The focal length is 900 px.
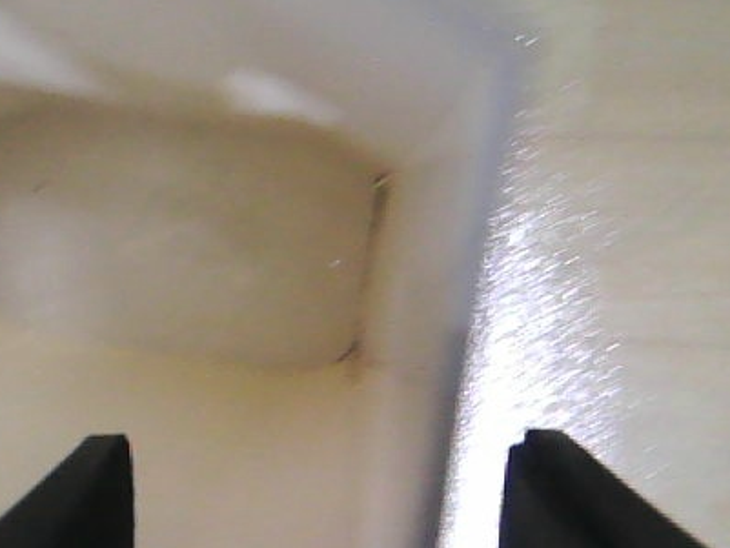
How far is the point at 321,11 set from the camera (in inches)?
6.42

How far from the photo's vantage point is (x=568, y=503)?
0.327ft

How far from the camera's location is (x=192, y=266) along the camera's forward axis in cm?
58.9

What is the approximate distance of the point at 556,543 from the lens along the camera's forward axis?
10.2 centimetres

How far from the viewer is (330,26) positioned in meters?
0.169

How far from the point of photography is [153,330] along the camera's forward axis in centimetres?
58.5

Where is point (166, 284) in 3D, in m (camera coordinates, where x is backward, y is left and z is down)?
(-0.588, 0.130, 0.007)

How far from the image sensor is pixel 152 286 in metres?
0.588

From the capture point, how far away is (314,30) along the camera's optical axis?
6.91 inches

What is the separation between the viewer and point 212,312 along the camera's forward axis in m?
0.588

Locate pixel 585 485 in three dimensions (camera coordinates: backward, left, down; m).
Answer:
(-0.103, -0.025, 0.024)
